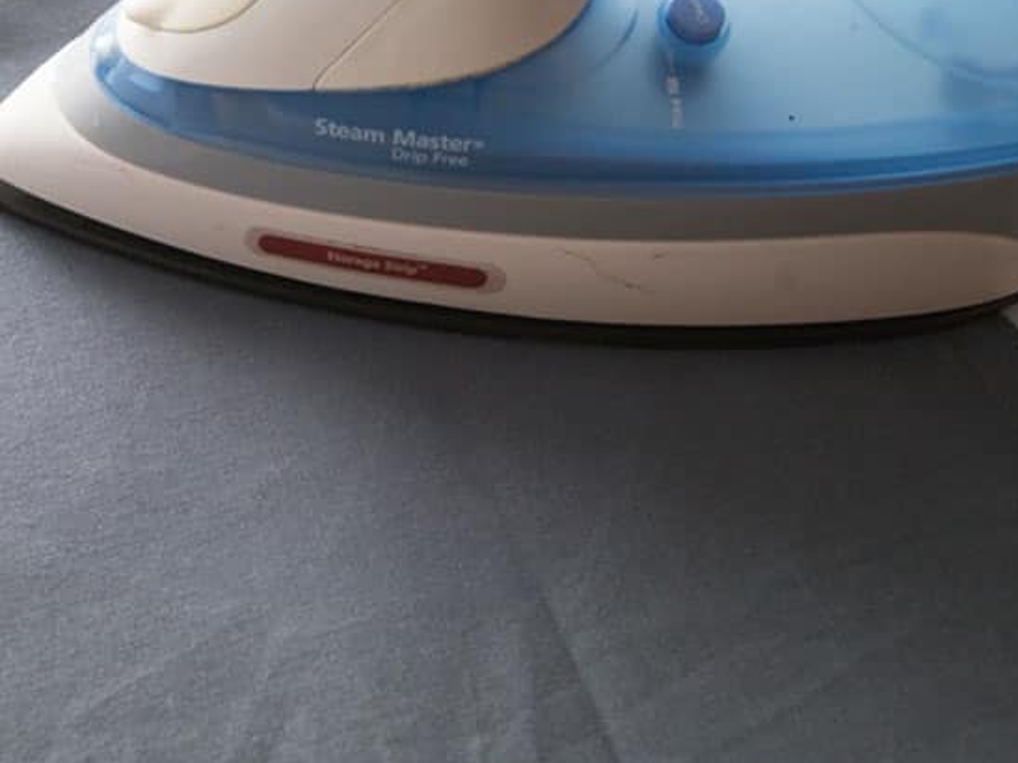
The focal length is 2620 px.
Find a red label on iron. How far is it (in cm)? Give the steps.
Position in the image: (371, 261)
Opposite edges: (257, 242), (486, 281)
Size in the image = √((486 − 257)² + (281 − 242)²) = 232 px
True size ≈ 4.7 cm
Distance from the camera = focal length × true size ÷ size in the image = 2620 × 4.7 ÷ 232 = 53.1 cm
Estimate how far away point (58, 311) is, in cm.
53.2
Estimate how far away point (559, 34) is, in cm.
51.1
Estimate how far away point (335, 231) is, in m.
0.523
